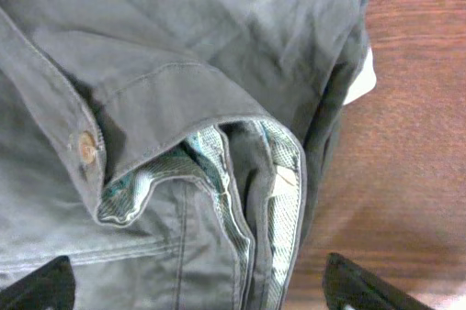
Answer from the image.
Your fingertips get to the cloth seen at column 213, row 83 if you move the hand 1cm to the right, 5cm up and 6cm forward.
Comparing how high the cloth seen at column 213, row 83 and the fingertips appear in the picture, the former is higher.
